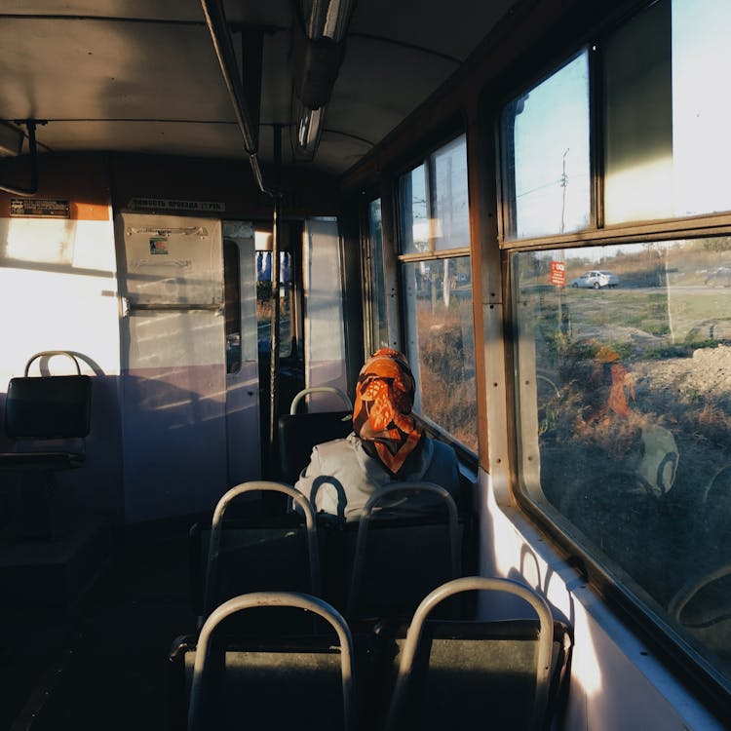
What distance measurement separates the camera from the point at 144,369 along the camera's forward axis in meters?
5.09

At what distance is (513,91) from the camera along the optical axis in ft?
7.95

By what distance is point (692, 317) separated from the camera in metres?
1.48

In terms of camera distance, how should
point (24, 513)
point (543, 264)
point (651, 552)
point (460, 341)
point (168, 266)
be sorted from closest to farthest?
1. point (651, 552)
2. point (543, 264)
3. point (460, 341)
4. point (24, 513)
5. point (168, 266)

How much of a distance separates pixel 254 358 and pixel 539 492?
3353mm

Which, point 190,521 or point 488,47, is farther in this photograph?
point 190,521

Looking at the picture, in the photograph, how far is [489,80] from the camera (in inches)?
97.3

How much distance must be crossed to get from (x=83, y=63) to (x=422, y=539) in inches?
91.6

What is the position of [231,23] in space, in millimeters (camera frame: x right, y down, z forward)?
(-470, -1199, 2447)

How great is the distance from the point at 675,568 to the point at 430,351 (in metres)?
2.35

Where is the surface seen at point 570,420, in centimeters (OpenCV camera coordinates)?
(65, 17, 221)

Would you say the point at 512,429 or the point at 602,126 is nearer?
the point at 602,126

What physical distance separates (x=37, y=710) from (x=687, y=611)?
9.00 feet

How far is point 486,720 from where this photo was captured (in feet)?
5.05

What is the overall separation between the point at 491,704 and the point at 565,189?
1420 mm

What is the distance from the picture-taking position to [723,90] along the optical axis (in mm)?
1366

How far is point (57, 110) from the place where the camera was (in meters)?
3.69

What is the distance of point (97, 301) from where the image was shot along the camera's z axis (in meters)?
4.94

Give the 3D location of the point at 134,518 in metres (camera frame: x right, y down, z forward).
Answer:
(-1.68, 1.11, 5.10)

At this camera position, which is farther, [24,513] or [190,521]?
[190,521]

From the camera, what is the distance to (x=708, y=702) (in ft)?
4.70

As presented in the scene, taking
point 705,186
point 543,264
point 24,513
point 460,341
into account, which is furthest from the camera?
point 24,513

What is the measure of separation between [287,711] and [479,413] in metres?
1.61
